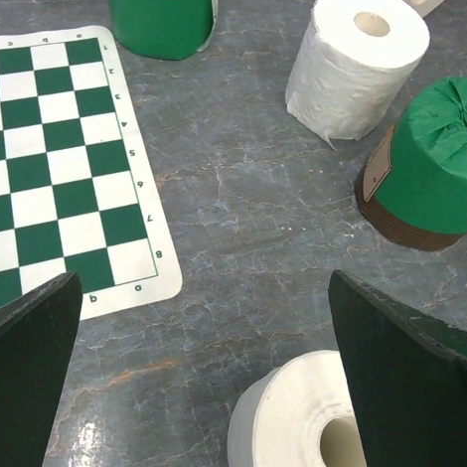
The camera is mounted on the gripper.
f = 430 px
Project the fingertip-to-bare white roll located at (366, 37) vector onto the approach axis: how long is it (inches)?
11.8 in.
How far in the gripper's pointing direction does the mat-side green roll located at (161, 19) lie beyond the fingertips (inches)?
Roughly 14.2 in.
teleop check: sideways distance from claw to the bare white roll located at (366, 37) (inches)?
Close to 5.7 in to the right.
what's the side-to-side gap from the fingers to the mat-side green roll located at (161, 19)
Answer in inches.
Estimate: 1.8 in to the left.
